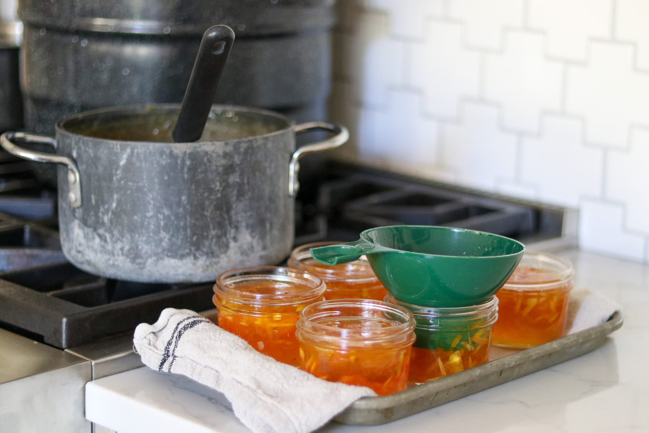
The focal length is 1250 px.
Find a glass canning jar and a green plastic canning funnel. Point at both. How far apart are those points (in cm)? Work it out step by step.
Glass canning jar: pixel (357, 343), depth ≈ 93.6 cm
Green plastic canning funnel: pixel (431, 262), depth ≈ 96.6 cm
Difference in the image plane ≈ 8.3 cm
Depth difference = 96.6 − 93.6 = 3.0 cm
Distance = √(difference in the image plane² + depth difference²) = √(8.3² + 3.0²) = 8.8 cm
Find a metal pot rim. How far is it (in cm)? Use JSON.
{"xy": [167, 107], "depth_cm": 124.6}
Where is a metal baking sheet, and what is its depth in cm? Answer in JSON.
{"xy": [476, 378], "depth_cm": 98.6}
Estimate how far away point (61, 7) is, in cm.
133.4
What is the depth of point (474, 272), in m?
0.97
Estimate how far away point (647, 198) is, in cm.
137.2
